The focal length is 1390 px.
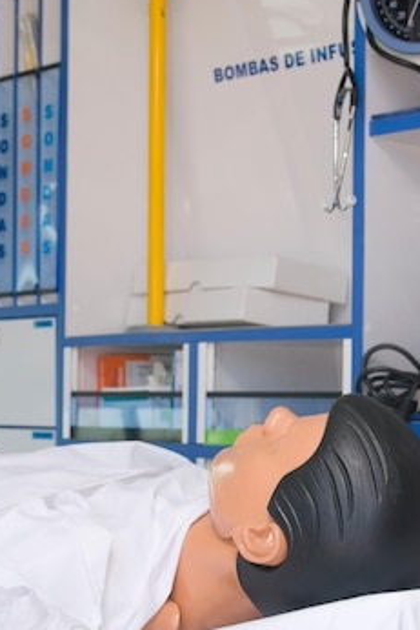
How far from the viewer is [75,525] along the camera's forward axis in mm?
1600

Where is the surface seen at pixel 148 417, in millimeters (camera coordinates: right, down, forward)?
(-148, 246, 3335)

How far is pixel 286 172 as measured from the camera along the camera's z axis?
11.3 feet

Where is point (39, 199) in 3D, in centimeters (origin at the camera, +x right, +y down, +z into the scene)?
(-44, -30, 364)

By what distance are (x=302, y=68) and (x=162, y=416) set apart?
3.01 ft

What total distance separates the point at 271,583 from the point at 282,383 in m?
1.96

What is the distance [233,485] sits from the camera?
1.53m

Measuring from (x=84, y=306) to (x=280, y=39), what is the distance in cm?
83

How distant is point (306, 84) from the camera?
341cm

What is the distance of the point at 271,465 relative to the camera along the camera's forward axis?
1.51 metres

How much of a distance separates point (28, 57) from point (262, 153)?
2.31 ft

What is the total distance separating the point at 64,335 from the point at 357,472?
2.20m

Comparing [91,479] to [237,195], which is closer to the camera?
[91,479]

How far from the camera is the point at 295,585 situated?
4.69 feet

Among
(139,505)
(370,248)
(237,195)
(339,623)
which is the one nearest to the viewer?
(339,623)

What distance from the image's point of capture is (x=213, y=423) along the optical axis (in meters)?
3.18

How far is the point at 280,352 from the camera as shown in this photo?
340 cm

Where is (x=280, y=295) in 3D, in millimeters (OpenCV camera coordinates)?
(161, -43, 3149)

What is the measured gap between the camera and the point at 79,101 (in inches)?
141

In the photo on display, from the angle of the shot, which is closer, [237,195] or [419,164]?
[419,164]

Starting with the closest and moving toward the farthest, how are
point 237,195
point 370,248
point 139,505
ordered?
1. point 139,505
2. point 370,248
3. point 237,195

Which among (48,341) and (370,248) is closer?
(370,248)

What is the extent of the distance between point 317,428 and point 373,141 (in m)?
1.48
